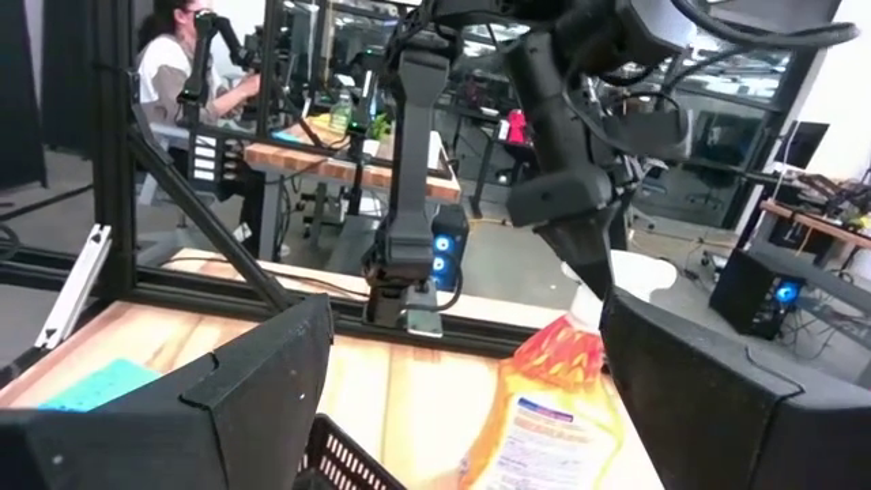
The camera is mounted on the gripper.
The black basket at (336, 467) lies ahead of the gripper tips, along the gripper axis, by 20.0 cm.
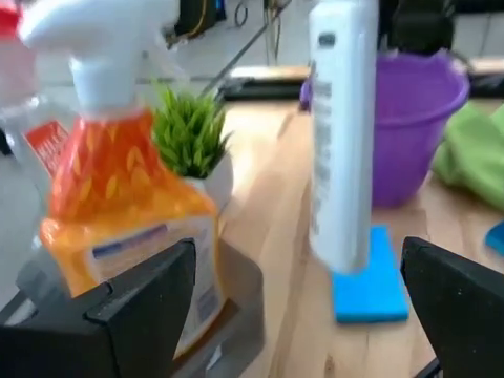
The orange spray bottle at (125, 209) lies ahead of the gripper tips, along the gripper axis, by 9.5 cm.
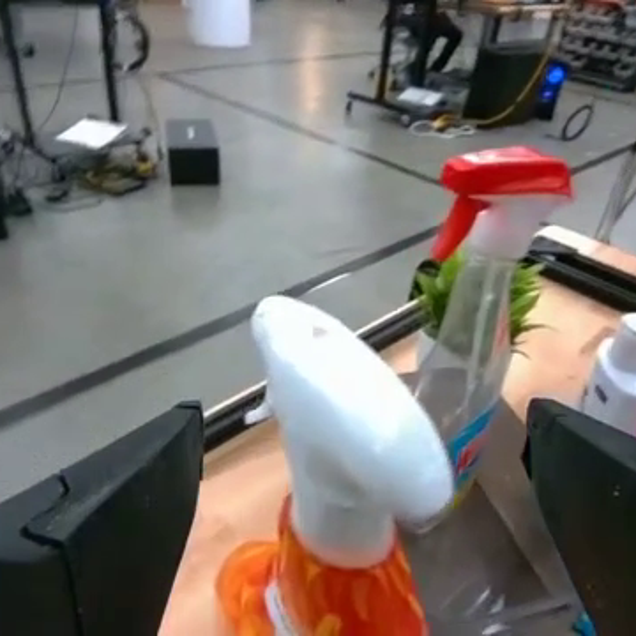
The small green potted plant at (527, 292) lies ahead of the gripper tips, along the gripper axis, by 35.7 cm.
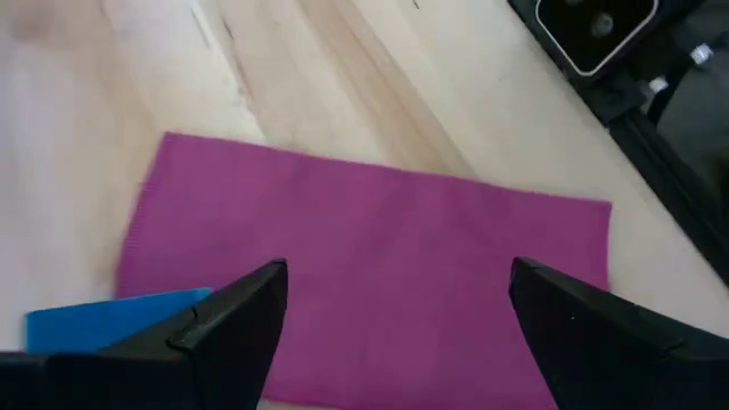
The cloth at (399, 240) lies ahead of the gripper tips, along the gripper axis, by 4.1 cm.
